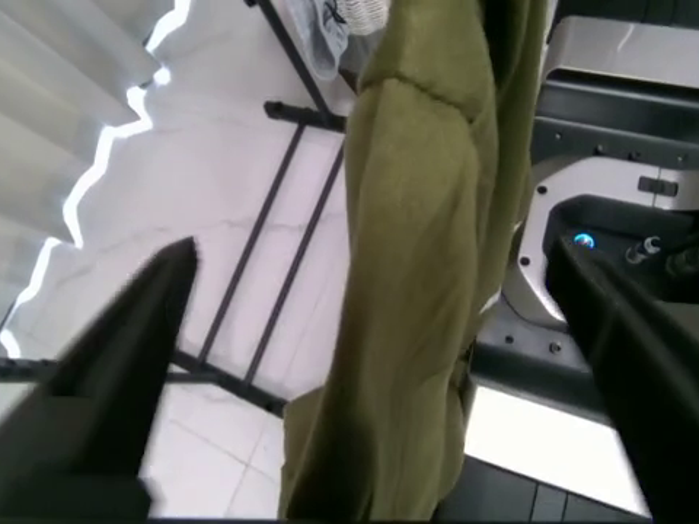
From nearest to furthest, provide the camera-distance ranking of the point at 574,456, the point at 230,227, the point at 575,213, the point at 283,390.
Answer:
the point at 574,456 < the point at 575,213 < the point at 283,390 < the point at 230,227

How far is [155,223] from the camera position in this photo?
1337mm

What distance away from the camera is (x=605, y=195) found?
36.2 cm

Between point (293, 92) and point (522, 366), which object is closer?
point (522, 366)

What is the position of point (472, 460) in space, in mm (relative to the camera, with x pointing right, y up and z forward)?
(87, -141, 336)

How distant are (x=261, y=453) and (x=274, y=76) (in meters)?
1.019

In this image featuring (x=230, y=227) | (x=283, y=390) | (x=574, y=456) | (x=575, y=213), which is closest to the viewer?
(x=574, y=456)

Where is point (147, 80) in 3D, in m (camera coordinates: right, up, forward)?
(-0.632, 0.569, 1.461)

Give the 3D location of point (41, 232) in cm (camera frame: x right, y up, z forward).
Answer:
(-85.6, 8.3, 128.3)

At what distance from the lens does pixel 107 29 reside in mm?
1271

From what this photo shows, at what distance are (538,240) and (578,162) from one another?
7.4 centimetres

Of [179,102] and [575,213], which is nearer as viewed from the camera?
[575,213]

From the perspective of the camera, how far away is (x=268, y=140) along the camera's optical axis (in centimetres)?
131.0

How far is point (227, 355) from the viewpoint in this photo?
1166 mm

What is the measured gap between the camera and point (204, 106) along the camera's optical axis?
1.405 metres

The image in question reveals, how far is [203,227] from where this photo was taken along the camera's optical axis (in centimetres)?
128.9

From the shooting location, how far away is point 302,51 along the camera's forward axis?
3.562ft

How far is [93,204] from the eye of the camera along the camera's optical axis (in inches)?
55.50

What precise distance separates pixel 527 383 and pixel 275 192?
39.32 inches

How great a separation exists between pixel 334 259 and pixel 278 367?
29.0cm

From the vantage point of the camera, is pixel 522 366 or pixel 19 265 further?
pixel 19 265

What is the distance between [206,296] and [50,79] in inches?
27.69

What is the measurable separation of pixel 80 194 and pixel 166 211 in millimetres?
318
